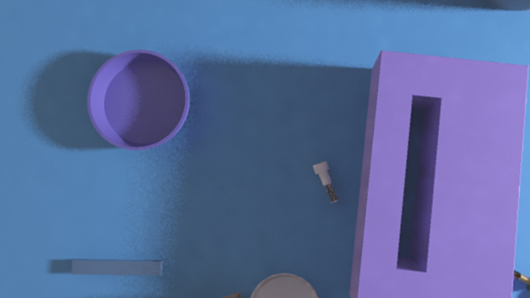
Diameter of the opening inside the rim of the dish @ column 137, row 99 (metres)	0.080
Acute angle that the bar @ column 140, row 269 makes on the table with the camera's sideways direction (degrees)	1
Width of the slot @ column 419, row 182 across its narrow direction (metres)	0.022
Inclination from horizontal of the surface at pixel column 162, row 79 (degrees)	0
